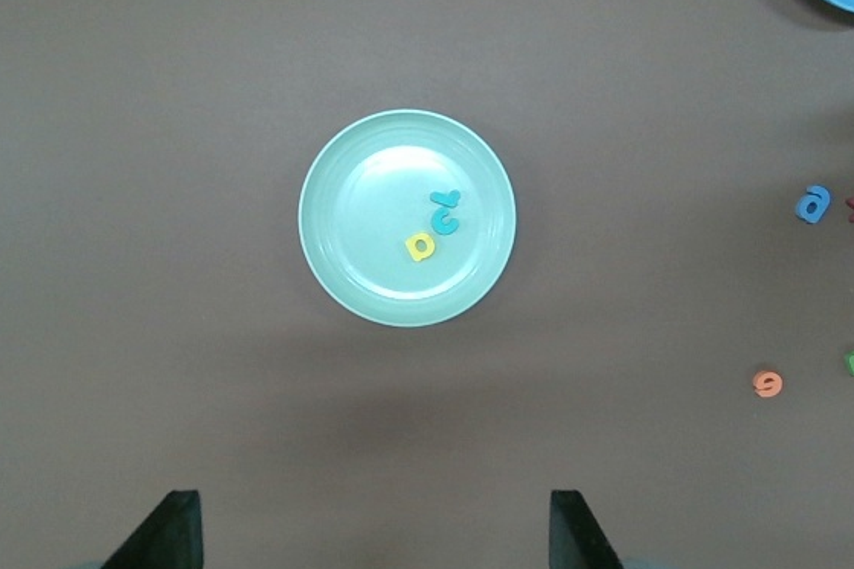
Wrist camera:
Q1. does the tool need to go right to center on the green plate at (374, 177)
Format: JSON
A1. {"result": false}

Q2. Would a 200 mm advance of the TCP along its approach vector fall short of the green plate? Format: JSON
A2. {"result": true}

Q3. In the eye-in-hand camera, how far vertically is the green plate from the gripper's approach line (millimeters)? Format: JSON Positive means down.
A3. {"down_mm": -123}

